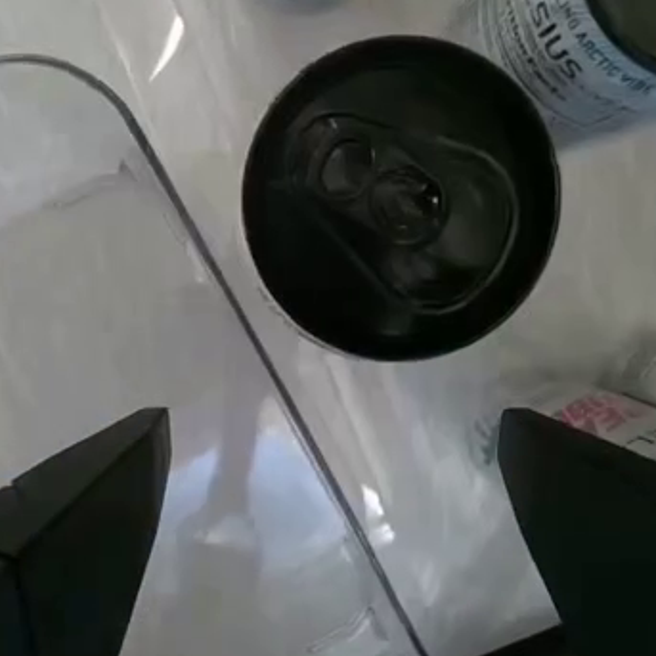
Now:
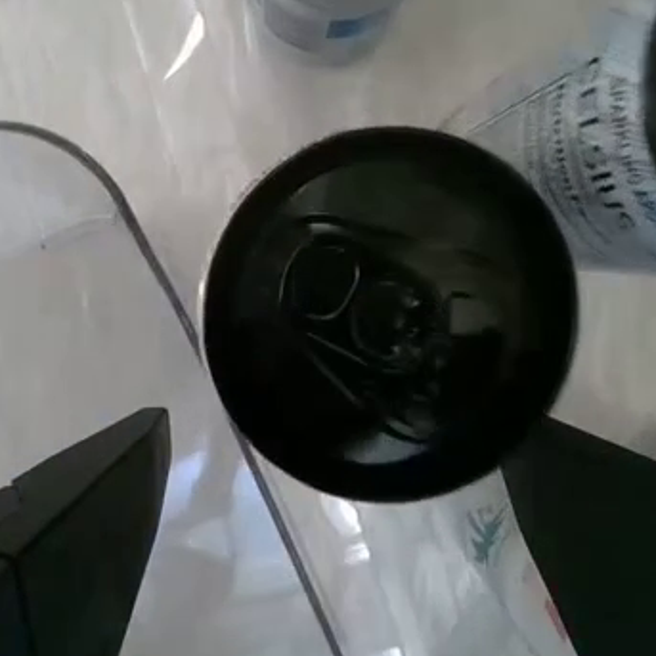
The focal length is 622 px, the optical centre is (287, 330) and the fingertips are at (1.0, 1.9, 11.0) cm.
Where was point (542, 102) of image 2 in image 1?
out of view
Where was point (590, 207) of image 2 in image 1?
[543, 65]
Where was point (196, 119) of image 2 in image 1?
[191, 73]
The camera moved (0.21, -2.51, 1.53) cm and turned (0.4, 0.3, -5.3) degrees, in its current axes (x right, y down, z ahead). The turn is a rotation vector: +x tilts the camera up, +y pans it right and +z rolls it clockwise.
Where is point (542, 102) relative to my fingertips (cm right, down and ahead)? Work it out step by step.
Match in image 1: out of view, so can't triangulate
Depth by eye: about 11.4 cm
Right of the camera = (x - centre x) * depth / focal length = (542 - 287) * 11.4 / 622 = 4.7 cm
Down from the camera = (y - centre y) * depth / focal length = (102 - 330) * 11.4 / 622 = -4.2 cm
Offset = (right, down, depth) - fingertips = (4.7, -4.2, 11.4) - (1.0, 1.9, 11.0) = (3.7, -6.1, 0.4) cm
Between the fingers? no
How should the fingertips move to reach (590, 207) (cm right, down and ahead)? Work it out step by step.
Match in image 1: (543, 65)
Lens distortion: small
With the camera's turn undone = (543, 65) rotated by (-0.4, -0.3, 5.3) degrees = (562, 95)
Shift in y = 95 - 207 = -112 px
Pixels from centre = 95 - 330 = -235 px
Depth = (focal length * move down - pixels from centre * move ahead) / shift = (622 * (-2.51) - (-235) * 1.53) / (-112) = (-1561.22 - (-359.55)) / (-112) = -1201.67 / (-112) = 10.7 cm
Right of the camera = (x - centre x) * depth / focal length = (590 - 287) * 10.7 / 622 = 5.2 cm
Down from the camera = (y - centre y) * depth / focal length = (207 - 330) * 10.7 / 622 = -2.1 cm
Offset = (right, down, depth) - fingertips = (5.2, -2.1, 10.7) - (1.0, 1.9, 11.0) = (4.2, -4.0, -0.3) cm
Between the fingers? no
